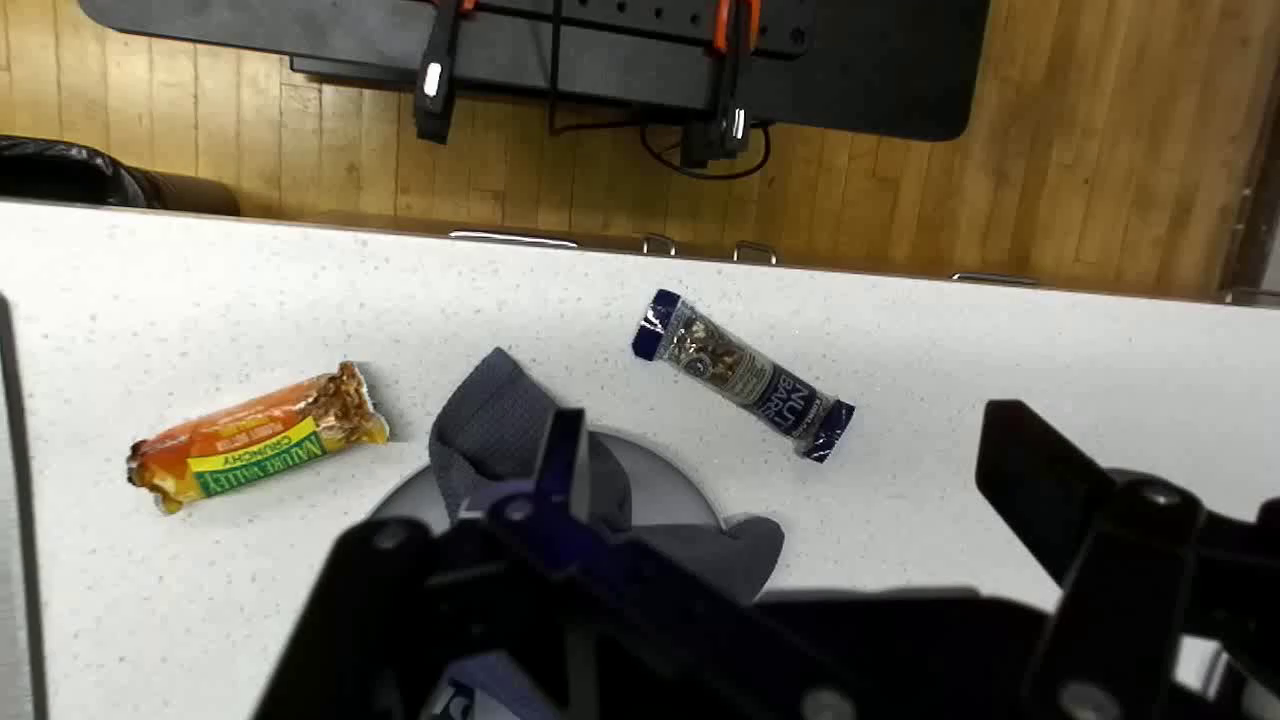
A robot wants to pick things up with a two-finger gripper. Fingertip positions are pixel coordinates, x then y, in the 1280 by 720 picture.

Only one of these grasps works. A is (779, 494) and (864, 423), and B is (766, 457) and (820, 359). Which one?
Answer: B

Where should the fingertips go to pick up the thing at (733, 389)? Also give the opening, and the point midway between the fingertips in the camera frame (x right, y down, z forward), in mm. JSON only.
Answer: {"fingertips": [[727, 433], [789, 338]], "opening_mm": 76, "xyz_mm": [74, 23, 485]}

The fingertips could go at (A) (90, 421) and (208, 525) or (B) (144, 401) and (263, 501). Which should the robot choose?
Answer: B

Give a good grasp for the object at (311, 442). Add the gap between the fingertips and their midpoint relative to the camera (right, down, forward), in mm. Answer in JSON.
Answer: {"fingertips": [[236, 383], [288, 480]], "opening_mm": 62, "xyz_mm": [-214, 45, 408]}

